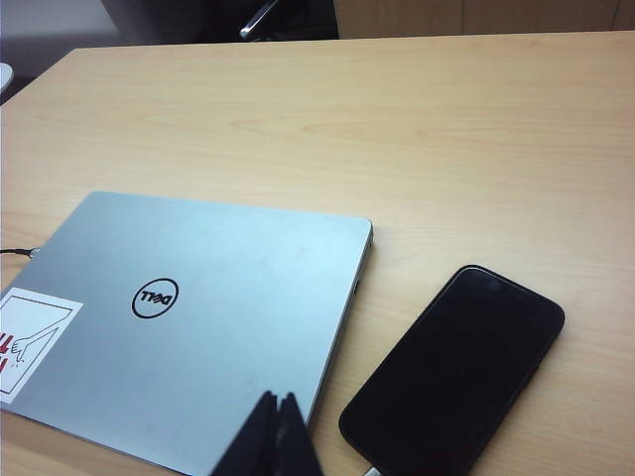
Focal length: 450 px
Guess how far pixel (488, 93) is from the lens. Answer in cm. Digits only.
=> 52.1
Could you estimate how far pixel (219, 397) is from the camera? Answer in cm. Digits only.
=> 31.0
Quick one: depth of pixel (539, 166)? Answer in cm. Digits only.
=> 42.8
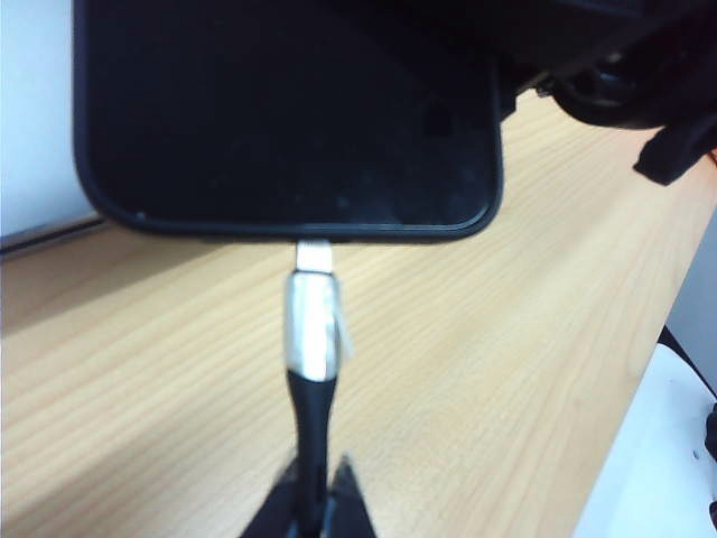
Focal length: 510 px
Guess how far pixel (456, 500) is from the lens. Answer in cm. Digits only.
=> 19.4
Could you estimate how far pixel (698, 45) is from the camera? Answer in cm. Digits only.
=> 10.7
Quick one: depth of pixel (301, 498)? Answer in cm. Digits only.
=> 8.1
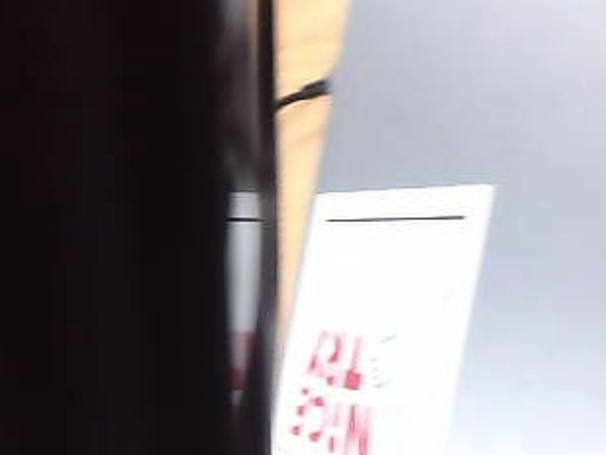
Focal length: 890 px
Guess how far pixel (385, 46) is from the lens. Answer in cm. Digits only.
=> 28.0
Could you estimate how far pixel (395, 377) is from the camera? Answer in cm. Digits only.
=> 23.3
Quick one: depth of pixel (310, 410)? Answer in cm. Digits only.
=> 27.0
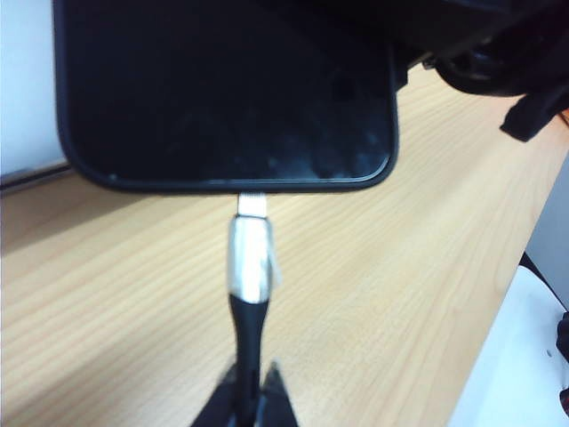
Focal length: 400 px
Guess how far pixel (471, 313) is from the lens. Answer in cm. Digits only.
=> 27.7
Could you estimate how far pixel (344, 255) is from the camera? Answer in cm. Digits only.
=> 23.0
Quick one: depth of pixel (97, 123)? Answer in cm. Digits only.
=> 7.9
